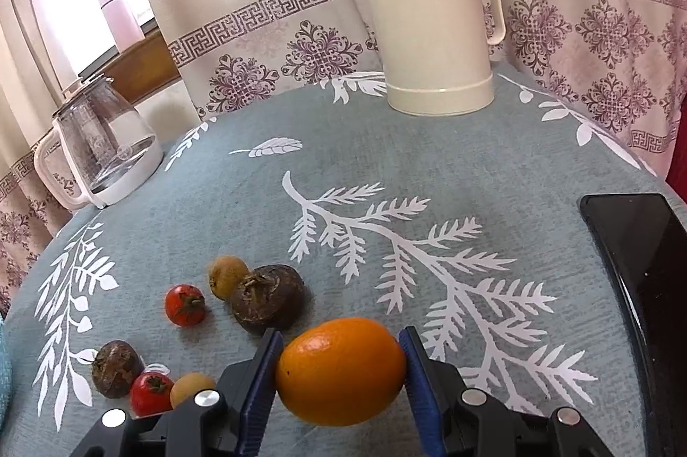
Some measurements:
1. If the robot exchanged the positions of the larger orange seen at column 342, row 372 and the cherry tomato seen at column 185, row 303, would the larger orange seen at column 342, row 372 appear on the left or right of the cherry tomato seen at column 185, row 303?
Left
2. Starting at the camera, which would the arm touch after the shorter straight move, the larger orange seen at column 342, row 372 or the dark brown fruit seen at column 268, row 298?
The larger orange
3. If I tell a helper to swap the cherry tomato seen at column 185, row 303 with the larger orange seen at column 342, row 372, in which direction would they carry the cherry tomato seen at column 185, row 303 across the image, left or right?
Right
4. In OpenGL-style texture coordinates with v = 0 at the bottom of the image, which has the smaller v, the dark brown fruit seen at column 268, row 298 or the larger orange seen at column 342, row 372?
The larger orange
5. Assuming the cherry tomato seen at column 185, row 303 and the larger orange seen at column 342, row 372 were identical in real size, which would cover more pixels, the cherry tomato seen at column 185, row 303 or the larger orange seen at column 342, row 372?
The larger orange
